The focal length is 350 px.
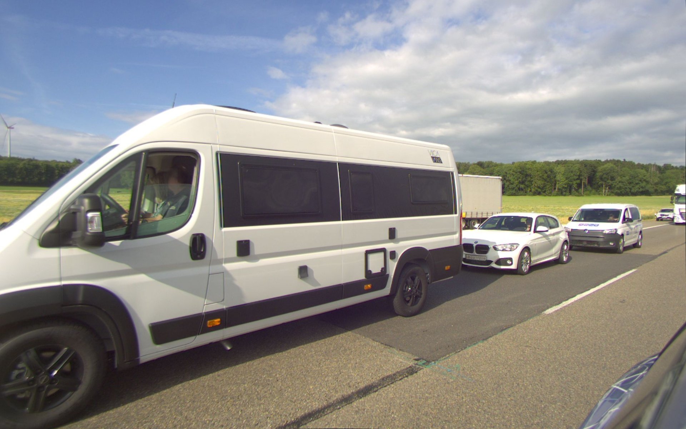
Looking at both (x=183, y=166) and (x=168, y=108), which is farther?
(x=183, y=166)

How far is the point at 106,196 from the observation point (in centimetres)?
417

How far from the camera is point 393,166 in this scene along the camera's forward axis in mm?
4715

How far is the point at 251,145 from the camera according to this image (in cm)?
344

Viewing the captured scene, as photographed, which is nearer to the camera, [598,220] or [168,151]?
[168,151]

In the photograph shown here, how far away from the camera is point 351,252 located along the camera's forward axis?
13.7ft

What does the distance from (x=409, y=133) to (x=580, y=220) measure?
12074 mm

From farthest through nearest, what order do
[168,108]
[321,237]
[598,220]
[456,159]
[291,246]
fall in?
[598,220], [456,159], [321,237], [291,246], [168,108]

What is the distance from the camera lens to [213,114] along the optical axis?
10.7 ft

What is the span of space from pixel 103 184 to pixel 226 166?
1990 millimetres

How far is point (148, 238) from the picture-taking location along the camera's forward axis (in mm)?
2809

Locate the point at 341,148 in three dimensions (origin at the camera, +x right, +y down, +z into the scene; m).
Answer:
(0.04, -0.71, 4.20)

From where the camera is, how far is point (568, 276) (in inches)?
311

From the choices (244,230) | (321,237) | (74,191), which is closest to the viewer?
(74,191)

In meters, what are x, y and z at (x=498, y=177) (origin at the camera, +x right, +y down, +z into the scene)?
(12.63, -2.52, 28.01)

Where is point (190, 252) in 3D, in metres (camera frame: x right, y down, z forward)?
(-1.25, 0.34, 3.00)

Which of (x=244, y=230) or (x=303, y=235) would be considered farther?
(x=303, y=235)

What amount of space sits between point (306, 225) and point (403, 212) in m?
1.62

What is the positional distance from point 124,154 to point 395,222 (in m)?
3.15

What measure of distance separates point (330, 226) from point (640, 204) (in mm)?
16600

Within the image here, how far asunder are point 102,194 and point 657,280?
33.5 ft

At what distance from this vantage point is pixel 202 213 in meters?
3.08

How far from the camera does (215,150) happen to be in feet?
10.5
